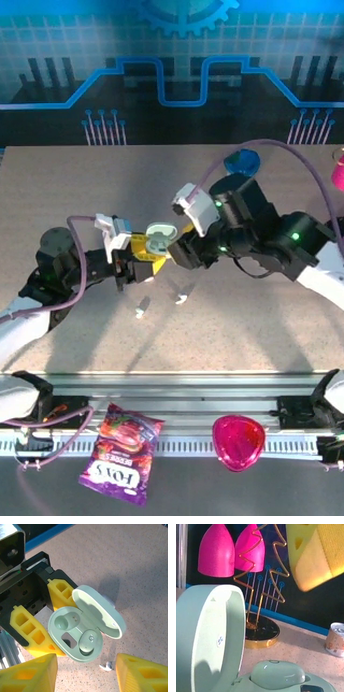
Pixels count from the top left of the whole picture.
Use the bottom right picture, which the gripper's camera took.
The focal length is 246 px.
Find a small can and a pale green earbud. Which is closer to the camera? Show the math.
Small can: pixel (341, 638), depth ≈ 60.8 cm
Pale green earbud: pixel (276, 673), depth ≈ 9.1 cm
Compare the depths: 9.1 < 60.8
Closer: pale green earbud
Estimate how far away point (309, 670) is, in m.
0.556
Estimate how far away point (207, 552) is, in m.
0.527
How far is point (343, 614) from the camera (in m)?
0.747
